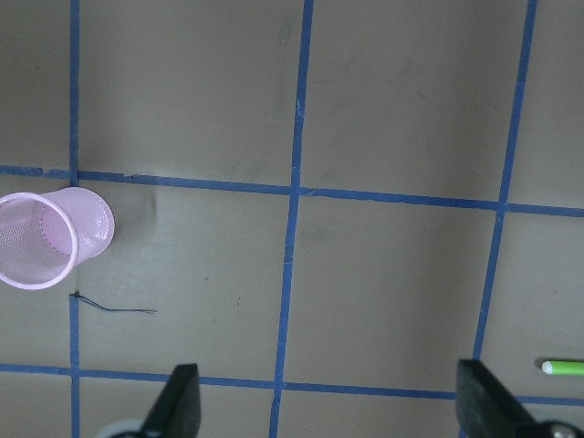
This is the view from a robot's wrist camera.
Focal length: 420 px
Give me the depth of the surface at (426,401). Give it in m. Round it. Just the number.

0.53

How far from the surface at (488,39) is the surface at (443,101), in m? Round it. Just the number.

0.08

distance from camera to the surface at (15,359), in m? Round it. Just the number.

0.51

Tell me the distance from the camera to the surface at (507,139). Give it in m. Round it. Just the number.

0.47

